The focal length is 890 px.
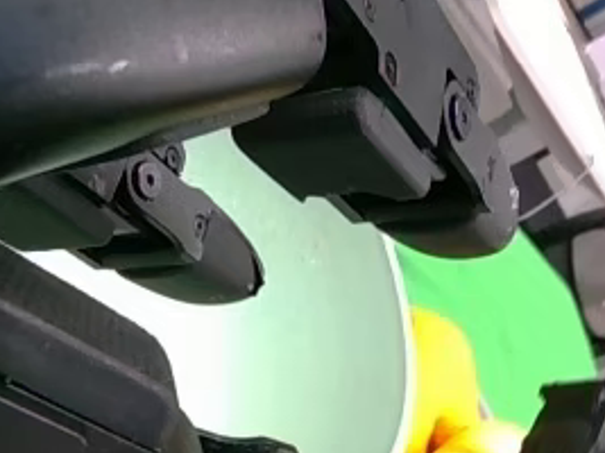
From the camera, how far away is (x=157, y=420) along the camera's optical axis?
9.8 cm

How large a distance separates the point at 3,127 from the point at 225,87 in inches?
0.89

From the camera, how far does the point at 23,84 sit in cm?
7.0

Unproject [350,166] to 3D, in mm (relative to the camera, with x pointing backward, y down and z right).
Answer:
(-127, -8, 7)

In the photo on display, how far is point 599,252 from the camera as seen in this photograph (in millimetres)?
1813

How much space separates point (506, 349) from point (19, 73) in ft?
2.081

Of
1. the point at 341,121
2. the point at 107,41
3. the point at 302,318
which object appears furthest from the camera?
the point at 302,318

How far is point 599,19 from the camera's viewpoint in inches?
199.88

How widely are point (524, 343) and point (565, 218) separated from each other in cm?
123.2

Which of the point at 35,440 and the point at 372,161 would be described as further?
the point at 372,161

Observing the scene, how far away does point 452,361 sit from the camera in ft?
1.363

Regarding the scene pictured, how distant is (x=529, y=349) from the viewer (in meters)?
0.714

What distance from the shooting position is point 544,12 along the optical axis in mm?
1523

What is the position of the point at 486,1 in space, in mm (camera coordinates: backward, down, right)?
(-1189, -293, 241)

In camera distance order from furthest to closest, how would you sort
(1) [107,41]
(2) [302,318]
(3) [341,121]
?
(2) [302,318], (3) [341,121], (1) [107,41]

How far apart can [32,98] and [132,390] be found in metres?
0.039

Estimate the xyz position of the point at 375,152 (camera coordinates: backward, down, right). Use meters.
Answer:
(-0.123, -0.010, 0.010)

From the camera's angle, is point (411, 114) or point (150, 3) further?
point (411, 114)

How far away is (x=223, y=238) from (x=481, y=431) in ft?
0.844

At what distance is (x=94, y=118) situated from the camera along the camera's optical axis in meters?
0.076

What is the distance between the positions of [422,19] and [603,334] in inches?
77.10

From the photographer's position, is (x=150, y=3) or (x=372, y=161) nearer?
(x=150, y=3)

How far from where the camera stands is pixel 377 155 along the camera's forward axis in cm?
12.3
